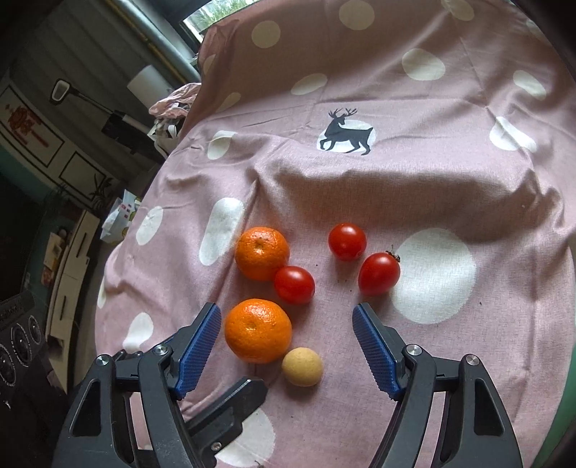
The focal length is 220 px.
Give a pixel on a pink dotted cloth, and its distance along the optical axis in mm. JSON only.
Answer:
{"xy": [414, 202], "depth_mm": 140}

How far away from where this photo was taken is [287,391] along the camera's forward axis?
0.446 feet

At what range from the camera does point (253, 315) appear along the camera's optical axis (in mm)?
133

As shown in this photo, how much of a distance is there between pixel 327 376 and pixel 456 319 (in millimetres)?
96

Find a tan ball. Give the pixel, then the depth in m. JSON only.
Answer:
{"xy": [301, 366], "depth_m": 0.123}

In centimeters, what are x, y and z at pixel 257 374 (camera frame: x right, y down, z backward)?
(-2.3, 9.9, -15.1)

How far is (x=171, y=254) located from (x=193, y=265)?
3.00 inches

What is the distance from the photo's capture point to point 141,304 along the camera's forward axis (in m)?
0.24

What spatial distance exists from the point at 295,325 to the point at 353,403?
0.07 m

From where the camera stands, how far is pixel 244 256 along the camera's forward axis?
161 mm

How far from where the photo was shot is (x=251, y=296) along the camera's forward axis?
18.1cm

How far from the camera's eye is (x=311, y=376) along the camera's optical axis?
121 mm

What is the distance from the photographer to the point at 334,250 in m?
0.15

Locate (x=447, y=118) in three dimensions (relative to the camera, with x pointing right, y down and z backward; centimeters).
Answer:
(17.8, -14.3, -16.8)

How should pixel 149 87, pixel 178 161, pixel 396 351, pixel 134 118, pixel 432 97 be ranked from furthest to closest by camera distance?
pixel 134 118 → pixel 149 87 → pixel 178 161 → pixel 432 97 → pixel 396 351

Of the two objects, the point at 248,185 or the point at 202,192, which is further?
the point at 202,192

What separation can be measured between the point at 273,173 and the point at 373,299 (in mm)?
135

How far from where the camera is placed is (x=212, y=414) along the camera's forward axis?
0.07 meters

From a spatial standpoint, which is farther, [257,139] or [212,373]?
[257,139]
